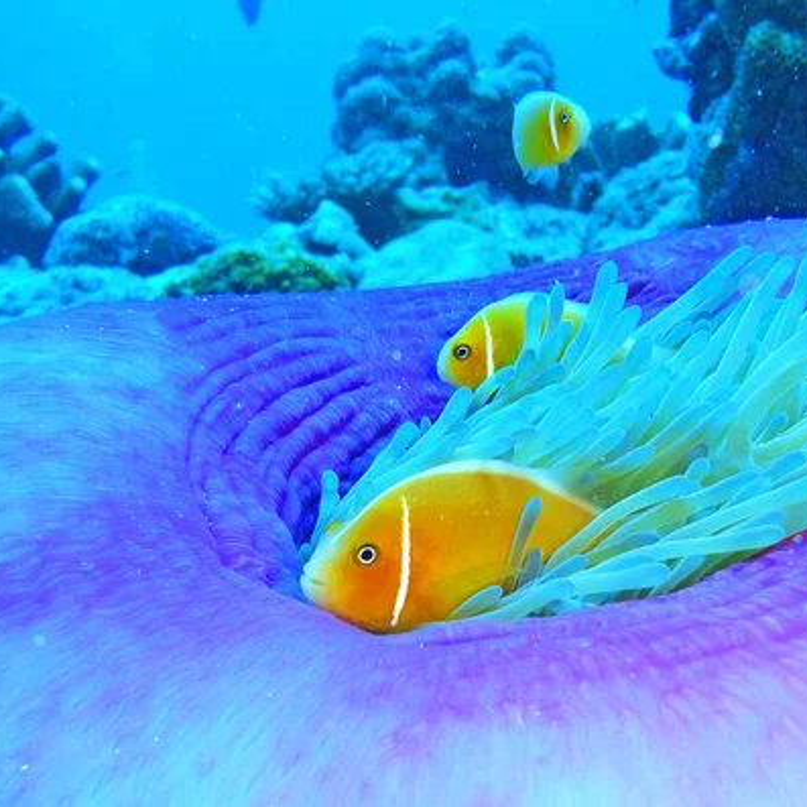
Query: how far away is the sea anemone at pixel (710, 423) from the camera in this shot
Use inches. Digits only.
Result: 14.8
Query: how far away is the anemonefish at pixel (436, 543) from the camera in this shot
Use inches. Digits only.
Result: 14.2
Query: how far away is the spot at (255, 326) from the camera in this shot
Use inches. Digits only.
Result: 17.4
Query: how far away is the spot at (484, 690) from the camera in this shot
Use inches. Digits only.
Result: 12.4
